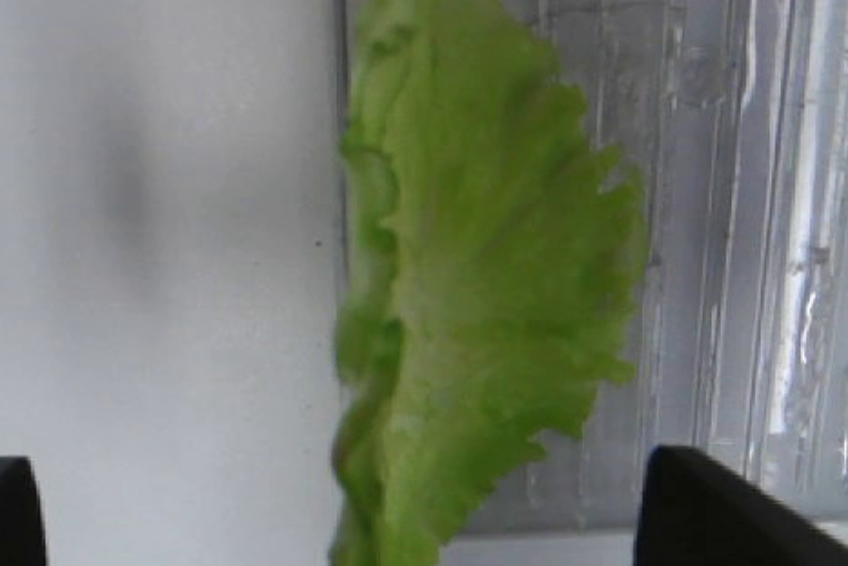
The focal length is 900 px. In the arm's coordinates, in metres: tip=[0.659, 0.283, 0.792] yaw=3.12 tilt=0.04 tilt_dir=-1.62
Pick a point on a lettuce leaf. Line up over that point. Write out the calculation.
Lettuce leaf: at (479, 359)
Spot straight below the gripper: (333, 342)
Gap right in the picture ≈ 0.027 m
Gap up in the picture ≈ 0.003 m
Picture right, in the arm's axes = (cos(yaw), sin(yaw)) = (cos(3.12), sin(3.12)) = (-1.000, 0.022)
Picture up, in the arm's axes = (-sin(yaw), cos(yaw)) = (-0.022, -1.000)
Move = gap right × picture right + gap up × picture up = 0.027 × (-1.000, 0.022) + 0.003 × (-0.022, -1.000) = (-0.027, -0.002) m
New position = tip + move = (0.659, 0.283) + (-0.027, -0.002) = (0.632, 0.281) m
Length of the move = √((-0.027)² + (-0.002)²) = 0.027 m
Already lined up (within 0.02 m)? 0.027 ≥ 0.02, so no
